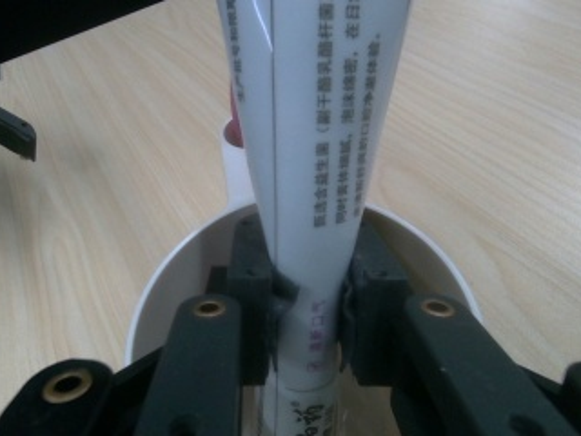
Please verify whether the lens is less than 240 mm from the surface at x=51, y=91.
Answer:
Nope
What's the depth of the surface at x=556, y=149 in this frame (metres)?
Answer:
It's about 0.245 m away.
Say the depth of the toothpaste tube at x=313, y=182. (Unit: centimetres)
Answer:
Maybe 6.3 cm.
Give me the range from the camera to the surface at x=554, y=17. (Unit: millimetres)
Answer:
Looks like 340 mm.
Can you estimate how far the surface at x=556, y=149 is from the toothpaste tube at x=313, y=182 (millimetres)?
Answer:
Close to 242 mm.
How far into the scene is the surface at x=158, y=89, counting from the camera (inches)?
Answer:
12.9 in.
